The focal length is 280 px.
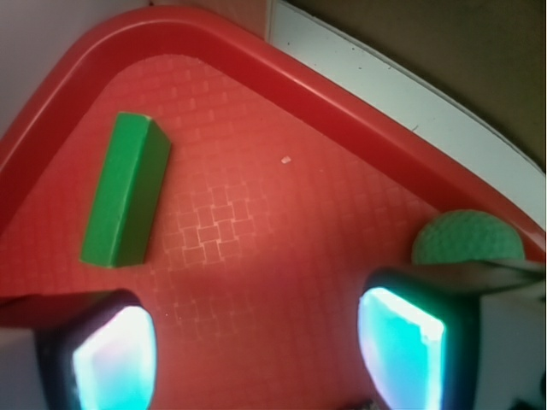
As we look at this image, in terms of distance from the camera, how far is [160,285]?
0.13 metres

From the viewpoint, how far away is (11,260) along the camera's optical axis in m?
0.13

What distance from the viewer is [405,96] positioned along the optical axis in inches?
5.51

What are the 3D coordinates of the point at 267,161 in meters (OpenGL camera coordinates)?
(0.003, 0.023, -0.134)

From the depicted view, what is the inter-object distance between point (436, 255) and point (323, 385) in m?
0.07

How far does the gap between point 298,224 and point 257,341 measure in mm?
55

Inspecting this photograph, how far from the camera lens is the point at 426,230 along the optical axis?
114 mm

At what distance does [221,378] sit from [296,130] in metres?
0.12

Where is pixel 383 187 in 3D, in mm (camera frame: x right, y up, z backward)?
(59, 10, -133)

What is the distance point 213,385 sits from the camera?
121 mm

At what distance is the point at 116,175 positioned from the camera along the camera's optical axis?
105 millimetres

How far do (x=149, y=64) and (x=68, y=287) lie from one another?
0.12 metres

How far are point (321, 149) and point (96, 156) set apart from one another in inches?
4.32

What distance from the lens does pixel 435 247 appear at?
107 mm

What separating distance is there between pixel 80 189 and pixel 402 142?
149mm

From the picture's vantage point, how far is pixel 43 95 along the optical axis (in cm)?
12.3

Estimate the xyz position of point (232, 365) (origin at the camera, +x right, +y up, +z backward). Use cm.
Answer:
(-1.2, -6.9, -12.2)

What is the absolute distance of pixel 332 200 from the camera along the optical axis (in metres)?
0.13
